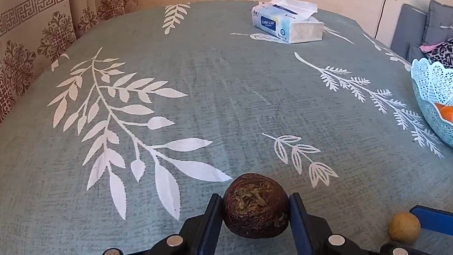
Q: What's nearer the camera in this picture, the dark brown round fruit at (x=256, y=203) or the tissue pack? Reply in plain English.
A: Should be the dark brown round fruit.
Q: Determine the physical width of the dark brown round fruit at (x=256, y=203). Reply in plain English.
A: It measures about 3.4 centimetres.
